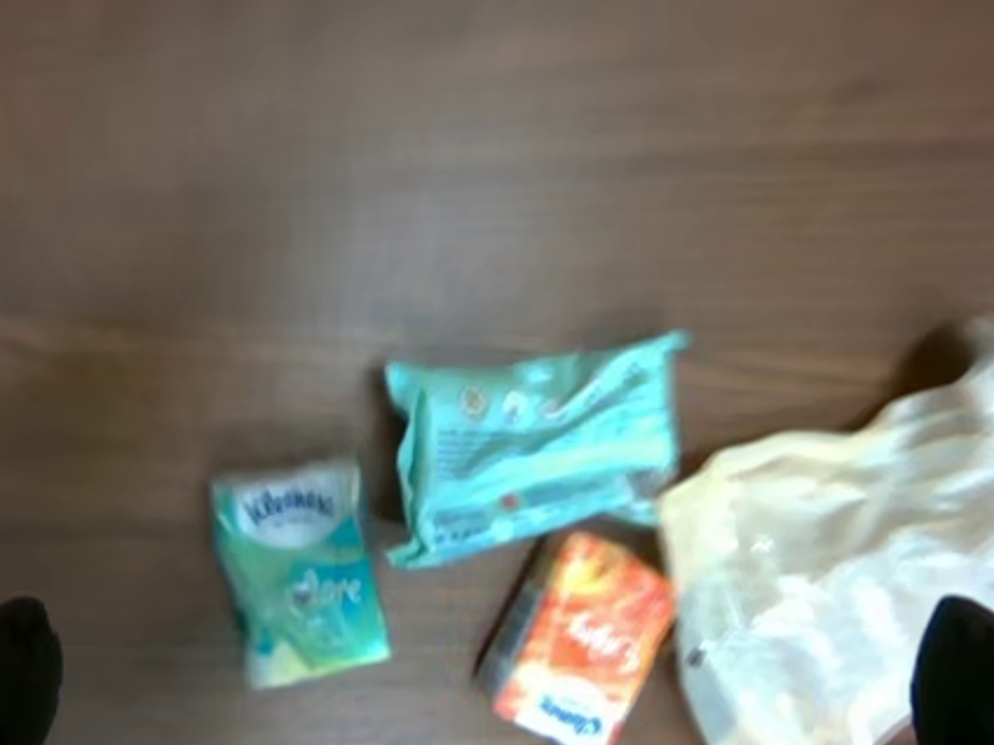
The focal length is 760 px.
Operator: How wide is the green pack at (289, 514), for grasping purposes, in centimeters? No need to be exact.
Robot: 5
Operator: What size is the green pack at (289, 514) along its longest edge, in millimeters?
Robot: 72
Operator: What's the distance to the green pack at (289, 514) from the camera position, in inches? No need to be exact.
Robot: 10
